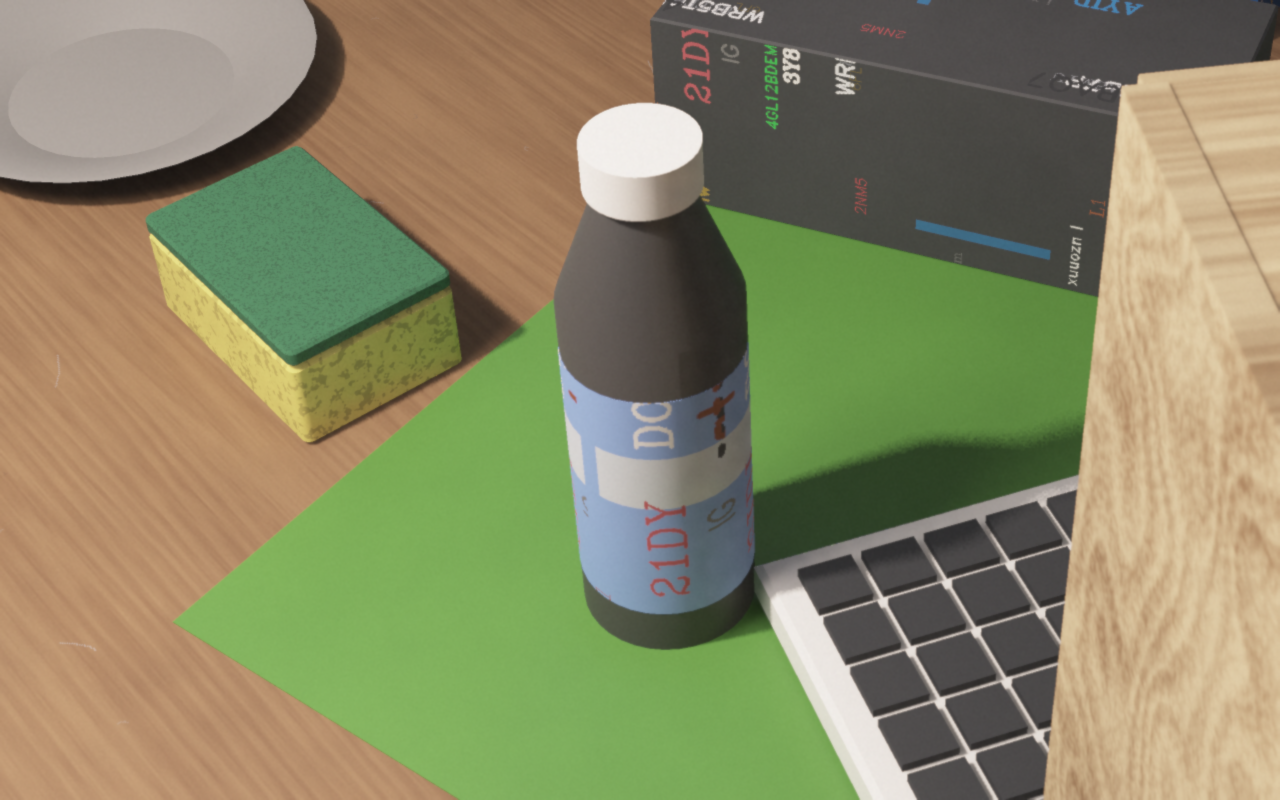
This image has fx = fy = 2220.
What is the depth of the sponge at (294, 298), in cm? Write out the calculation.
Physical span ≈ 6.9 cm
Edges: (228, 365), (379, 212)
Apparent span = sqrt((379 - 228)^2 + (365 - 212)^2) = 215 px
Distance from the camera = focal length * physical span / apparent span = 2220 * 6.9 / 215 = 71.2 cm
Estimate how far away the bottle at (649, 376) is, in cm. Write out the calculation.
Physical span ≈ 4.8 cm
Edges: (561, 380), (749, 372)
Apparent span = sqrt((749 - 561)^2 + (380 - 372)^2) = 188 px
Distance from the camera = focal length * physical span / apparent span = 2220 * 4.8 / 188 = 56.7 cm
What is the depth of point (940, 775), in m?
0.561
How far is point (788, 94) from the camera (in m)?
0.720
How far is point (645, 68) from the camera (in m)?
0.832
